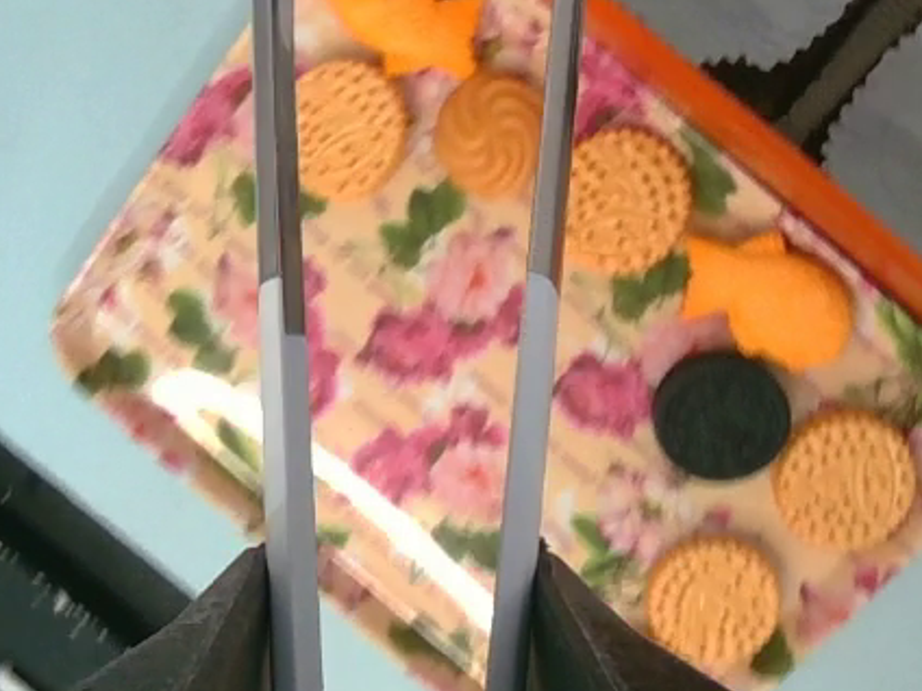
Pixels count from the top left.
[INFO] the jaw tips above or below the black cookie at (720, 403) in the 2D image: below
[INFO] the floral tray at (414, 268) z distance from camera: 13.4 in
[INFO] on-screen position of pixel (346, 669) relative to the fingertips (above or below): below
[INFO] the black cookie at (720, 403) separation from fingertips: 8.2 in
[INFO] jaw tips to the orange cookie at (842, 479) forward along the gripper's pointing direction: 4.6 in
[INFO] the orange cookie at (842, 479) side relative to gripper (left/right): right
